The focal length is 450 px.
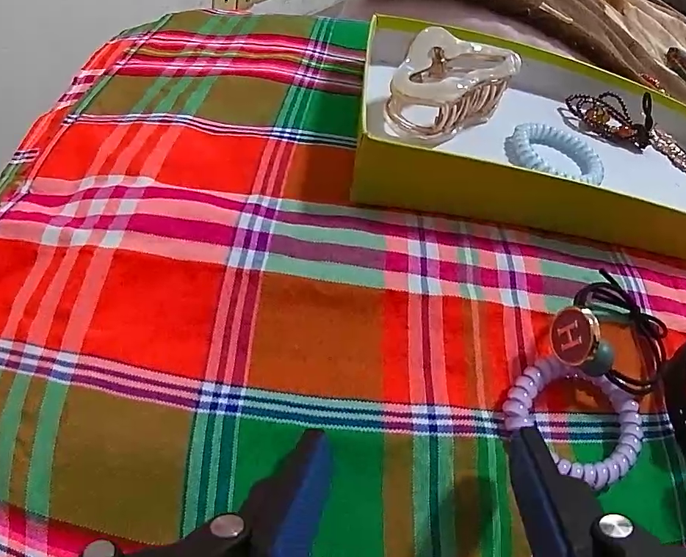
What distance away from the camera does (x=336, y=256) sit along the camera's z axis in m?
0.17

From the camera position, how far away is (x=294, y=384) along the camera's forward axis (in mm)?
135

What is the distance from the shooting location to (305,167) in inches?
7.76

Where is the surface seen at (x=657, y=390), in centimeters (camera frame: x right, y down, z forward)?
(12.3, 4.3, 14.3)

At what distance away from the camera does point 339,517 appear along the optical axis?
0.368 ft

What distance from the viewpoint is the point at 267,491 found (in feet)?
0.29

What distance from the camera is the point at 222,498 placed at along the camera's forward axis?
0.365 ft

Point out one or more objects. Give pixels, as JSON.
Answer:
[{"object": "lilac spiral hair tie", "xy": [573, 427]}]

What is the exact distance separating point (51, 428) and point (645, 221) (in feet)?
0.82

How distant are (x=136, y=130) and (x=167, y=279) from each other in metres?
0.10

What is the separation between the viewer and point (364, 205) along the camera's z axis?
0.607 ft

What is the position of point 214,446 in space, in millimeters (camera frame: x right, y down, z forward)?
(-38, 47, 120)

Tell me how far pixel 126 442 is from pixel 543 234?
182mm

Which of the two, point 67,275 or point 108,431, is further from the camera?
point 67,275

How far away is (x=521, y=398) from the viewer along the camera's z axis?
13.1 cm

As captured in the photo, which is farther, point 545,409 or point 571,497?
point 545,409

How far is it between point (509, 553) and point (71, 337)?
15.4cm

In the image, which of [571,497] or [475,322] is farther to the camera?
[475,322]
